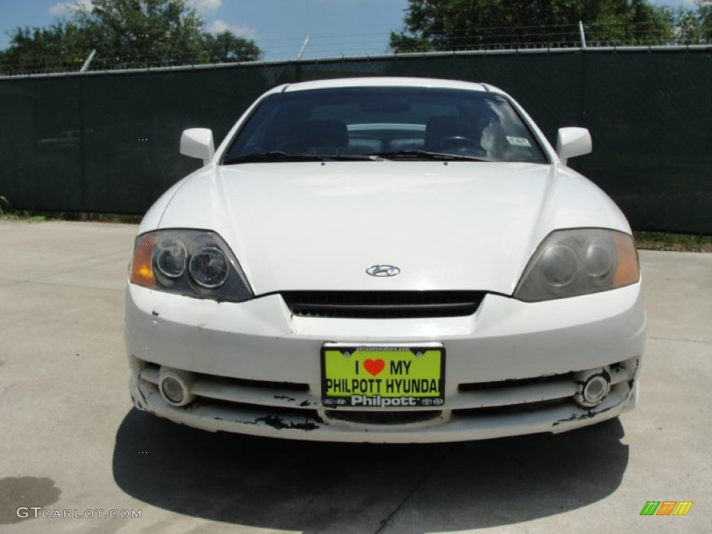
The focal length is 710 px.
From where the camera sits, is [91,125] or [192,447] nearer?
[192,447]

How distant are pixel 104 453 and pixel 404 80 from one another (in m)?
2.41

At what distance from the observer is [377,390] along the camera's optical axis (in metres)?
2.03

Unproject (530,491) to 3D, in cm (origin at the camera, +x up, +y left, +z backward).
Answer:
(-75, -58, -235)

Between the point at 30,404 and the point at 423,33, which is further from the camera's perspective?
the point at 423,33

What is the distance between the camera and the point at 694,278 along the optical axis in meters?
5.63

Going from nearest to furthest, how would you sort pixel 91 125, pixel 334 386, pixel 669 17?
pixel 334 386 → pixel 91 125 → pixel 669 17

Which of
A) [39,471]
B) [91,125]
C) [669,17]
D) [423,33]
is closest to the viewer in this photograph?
[39,471]

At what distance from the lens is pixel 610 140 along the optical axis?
7.11 m

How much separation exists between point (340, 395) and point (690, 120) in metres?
6.08

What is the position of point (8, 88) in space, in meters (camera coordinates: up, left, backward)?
(2.38, 4.63, -9.42)

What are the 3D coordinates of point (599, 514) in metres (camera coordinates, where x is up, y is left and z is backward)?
(-0.77, -0.76, -2.21)

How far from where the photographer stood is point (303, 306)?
212 centimetres

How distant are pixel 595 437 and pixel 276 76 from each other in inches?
253

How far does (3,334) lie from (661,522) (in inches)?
143

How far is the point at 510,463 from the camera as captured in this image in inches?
100

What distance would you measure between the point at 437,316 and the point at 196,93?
7113 mm

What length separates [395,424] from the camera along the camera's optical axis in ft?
6.91

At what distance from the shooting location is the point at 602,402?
221 cm

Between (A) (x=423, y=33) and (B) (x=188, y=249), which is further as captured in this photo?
(A) (x=423, y=33)

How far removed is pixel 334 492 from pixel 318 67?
651cm

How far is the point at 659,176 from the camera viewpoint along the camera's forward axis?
22.8 ft

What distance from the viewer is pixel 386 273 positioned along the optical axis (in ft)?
6.95
